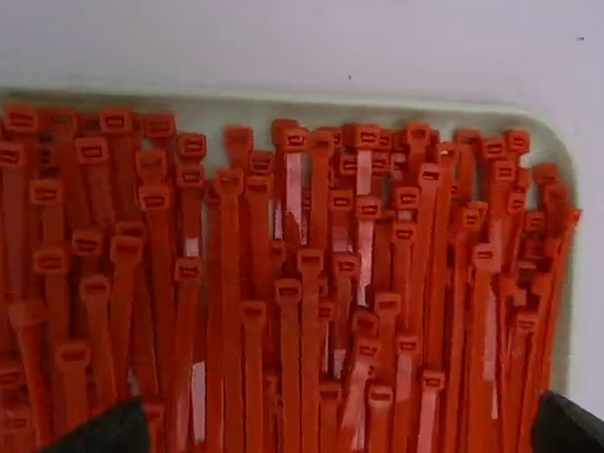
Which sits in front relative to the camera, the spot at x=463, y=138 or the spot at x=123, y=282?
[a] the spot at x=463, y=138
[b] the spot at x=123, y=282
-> b
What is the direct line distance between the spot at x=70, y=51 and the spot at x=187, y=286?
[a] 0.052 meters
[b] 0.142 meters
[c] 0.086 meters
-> c
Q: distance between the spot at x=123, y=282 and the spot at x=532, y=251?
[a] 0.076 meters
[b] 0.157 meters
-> b
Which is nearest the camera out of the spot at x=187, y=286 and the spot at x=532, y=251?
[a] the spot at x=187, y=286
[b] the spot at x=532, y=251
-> a
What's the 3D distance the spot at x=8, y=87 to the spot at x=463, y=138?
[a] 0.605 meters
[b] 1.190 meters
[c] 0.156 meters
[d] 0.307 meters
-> c
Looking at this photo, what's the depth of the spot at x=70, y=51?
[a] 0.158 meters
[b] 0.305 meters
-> a
